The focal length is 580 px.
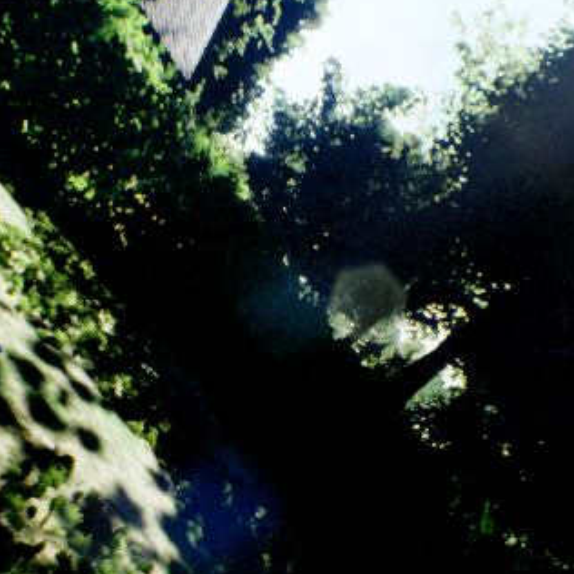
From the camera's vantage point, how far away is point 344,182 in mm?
64096

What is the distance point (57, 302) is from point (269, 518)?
11.7 feet

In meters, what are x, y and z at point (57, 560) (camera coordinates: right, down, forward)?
(-1.02, 1.20, 2.33)

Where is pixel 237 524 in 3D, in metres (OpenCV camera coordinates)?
(-0.47, 2.18, 4.99)

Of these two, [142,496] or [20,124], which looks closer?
[142,496]

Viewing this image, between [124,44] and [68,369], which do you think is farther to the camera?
[124,44]

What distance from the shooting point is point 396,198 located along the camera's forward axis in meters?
58.3

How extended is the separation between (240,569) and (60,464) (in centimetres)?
211

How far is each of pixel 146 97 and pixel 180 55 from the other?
10244mm

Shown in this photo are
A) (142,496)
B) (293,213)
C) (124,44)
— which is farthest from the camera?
(293,213)

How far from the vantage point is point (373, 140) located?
61935 millimetres

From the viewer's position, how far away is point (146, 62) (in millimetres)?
8147

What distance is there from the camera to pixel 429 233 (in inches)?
1637

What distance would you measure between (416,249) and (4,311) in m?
39.1

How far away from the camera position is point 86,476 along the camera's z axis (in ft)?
10.3

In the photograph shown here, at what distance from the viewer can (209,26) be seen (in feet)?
64.3

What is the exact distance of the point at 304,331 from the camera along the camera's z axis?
1102 cm

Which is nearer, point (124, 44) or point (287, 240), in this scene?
point (124, 44)

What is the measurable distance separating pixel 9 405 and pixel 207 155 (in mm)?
7047

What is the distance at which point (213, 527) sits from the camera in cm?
437

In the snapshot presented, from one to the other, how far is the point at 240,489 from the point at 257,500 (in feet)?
1.65

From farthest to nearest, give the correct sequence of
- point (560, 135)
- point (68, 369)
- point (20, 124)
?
1. point (560, 135)
2. point (20, 124)
3. point (68, 369)

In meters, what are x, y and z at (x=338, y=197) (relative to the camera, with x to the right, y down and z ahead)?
(5.09, -8.60, 63.45)
